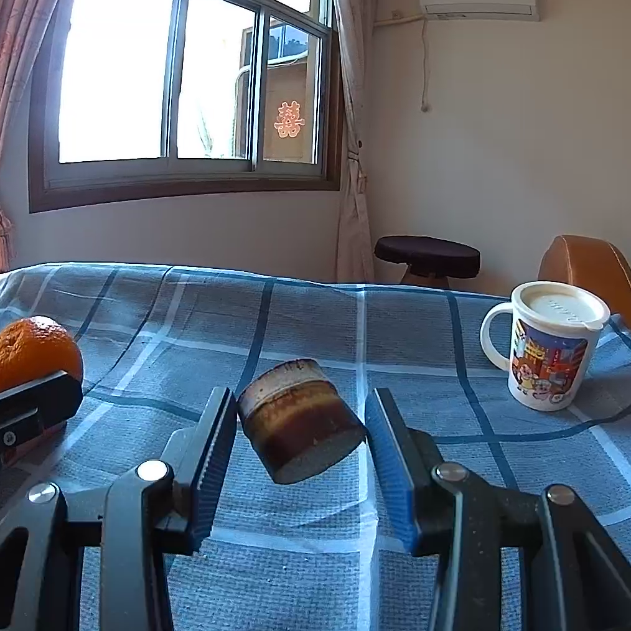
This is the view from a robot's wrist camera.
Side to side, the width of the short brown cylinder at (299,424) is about 3cm.
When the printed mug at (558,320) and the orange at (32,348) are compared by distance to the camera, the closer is the orange.
